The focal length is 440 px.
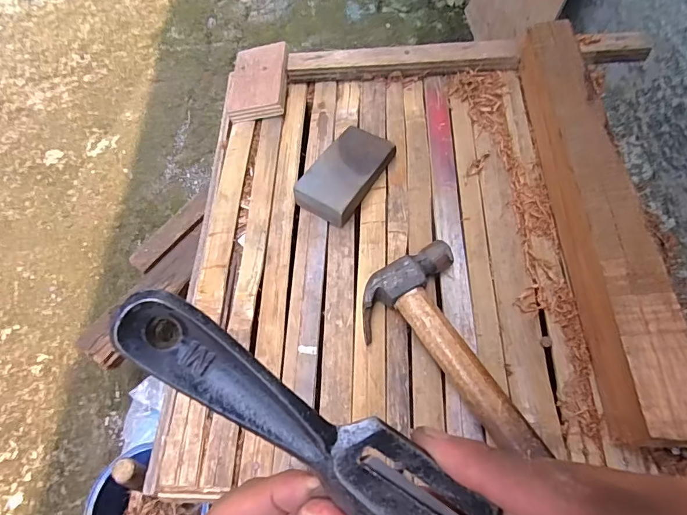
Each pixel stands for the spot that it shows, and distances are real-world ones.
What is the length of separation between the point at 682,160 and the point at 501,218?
0.412 meters

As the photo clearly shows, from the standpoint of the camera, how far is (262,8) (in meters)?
1.215

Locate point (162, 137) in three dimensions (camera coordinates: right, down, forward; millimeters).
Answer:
(-416, -276, 1013)

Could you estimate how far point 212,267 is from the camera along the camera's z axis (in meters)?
0.373

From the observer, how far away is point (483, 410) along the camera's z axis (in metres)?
0.291

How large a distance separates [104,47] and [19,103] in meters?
0.257

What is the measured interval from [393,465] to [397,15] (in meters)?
1.230

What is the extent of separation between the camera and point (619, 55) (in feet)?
1.459

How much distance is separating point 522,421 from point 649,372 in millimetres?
79

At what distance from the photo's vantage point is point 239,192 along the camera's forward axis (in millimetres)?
409

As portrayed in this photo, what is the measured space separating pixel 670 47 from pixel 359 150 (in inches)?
20.23

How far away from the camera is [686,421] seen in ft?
0.788

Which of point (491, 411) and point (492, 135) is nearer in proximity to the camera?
point (491, 411)

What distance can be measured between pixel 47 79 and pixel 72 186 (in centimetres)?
38.0

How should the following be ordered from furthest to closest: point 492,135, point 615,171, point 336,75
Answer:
point 336,75
point 492,135
point 615,171

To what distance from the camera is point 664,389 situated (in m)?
0.250

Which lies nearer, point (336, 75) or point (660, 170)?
point (336, 75)

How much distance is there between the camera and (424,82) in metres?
0.463

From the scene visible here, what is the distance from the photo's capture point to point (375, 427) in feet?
0.430

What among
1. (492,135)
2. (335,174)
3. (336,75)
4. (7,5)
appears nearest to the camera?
(335,174)

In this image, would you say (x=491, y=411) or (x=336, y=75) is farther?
(x=336, y=75)

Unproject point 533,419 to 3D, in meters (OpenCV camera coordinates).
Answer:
(0.129, 0.110, 0.301)

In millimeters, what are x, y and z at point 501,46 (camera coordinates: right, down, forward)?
(165, -219, 459)
